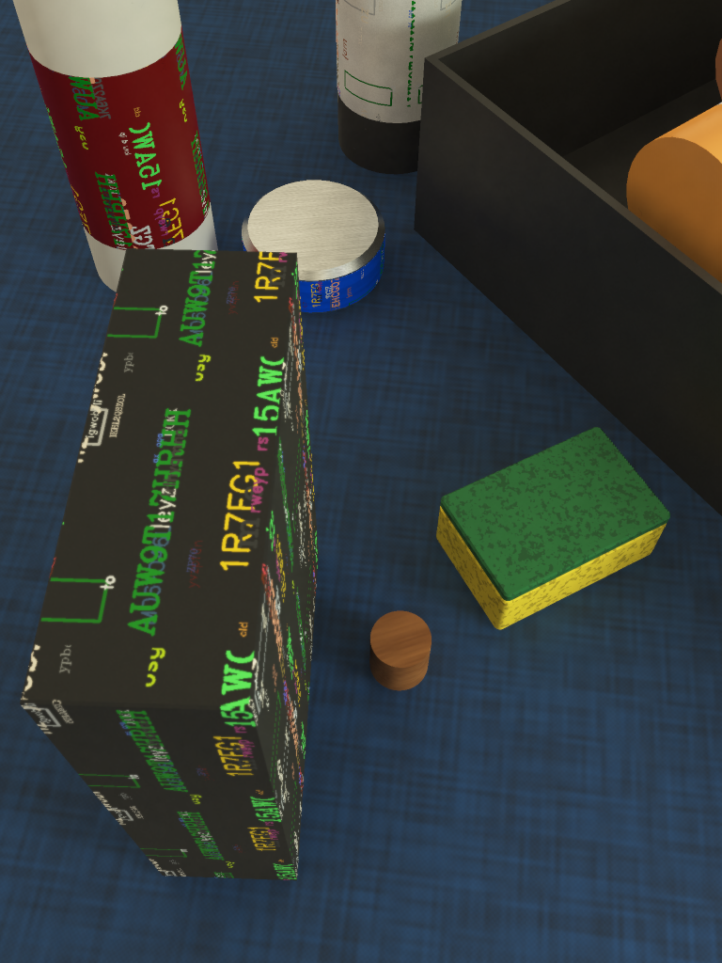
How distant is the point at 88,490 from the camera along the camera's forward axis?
0.874 ft

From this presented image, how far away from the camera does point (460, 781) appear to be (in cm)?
42.7

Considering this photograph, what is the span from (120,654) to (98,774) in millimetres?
63

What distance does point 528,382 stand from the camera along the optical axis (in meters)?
0.55

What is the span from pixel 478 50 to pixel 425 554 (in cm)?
27.8

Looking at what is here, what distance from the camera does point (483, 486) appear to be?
467mm

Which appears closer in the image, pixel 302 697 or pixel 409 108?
pixel 302 697

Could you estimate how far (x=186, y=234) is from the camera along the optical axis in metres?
0.56

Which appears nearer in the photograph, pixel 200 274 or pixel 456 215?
pixel 200 274

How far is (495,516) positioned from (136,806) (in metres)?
0.22

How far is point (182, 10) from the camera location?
0.75m

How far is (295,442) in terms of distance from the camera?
334mm

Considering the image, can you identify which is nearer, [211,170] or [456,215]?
[456,215]

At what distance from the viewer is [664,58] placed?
64.3 cm

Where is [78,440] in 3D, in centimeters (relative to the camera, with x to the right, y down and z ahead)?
(-15.4, -2.2, 52.7)

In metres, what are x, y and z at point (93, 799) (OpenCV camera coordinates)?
(-0.117, 0.139, 0.423)

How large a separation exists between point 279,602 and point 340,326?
30.7 centimetres
